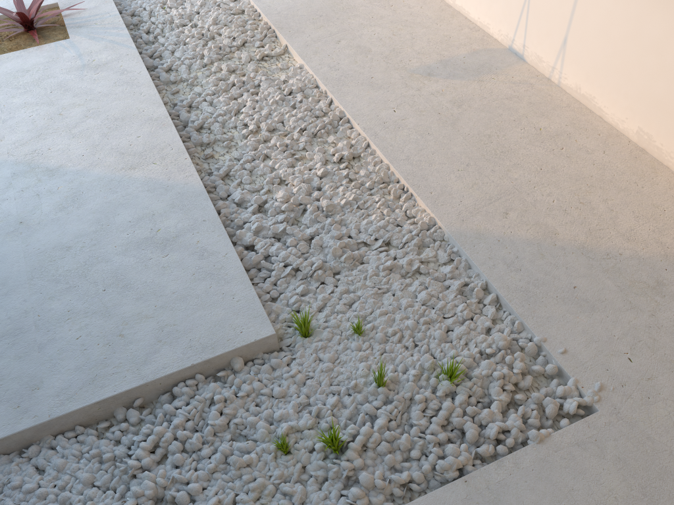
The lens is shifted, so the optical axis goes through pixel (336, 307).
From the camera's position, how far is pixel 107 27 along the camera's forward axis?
352 centimetres

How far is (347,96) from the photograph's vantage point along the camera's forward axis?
10.0 ft

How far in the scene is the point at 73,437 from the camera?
6.26 ft

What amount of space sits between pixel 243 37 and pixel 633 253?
260cm

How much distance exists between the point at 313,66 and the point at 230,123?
2.08 ft

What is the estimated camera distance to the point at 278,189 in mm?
2604

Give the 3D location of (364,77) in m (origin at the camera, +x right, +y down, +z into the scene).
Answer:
(0.15, -1.25, 3.16)

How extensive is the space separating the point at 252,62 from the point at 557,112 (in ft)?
5.67

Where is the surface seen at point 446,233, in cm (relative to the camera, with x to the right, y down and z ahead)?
(45, -31, 240)

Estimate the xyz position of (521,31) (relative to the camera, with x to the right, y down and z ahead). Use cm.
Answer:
(100, -150, 314)

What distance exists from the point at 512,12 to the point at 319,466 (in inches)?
106

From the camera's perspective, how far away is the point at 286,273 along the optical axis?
2279mm

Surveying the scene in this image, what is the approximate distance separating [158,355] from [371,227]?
1.01m

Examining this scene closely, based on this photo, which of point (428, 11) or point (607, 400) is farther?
point (428, 11)

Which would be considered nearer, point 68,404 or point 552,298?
point 68,404

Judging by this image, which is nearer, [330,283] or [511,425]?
[511,425]

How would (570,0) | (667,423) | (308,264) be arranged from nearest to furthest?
(667,423) → (308,264) → (570,0)

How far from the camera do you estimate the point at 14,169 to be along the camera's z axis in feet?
8.79

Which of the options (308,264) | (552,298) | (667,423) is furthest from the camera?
(308,264)

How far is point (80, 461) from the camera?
72.7 inches

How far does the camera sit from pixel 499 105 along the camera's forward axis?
2.94 m

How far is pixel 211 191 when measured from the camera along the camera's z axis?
8.81 ft

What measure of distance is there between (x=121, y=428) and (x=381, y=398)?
855mm
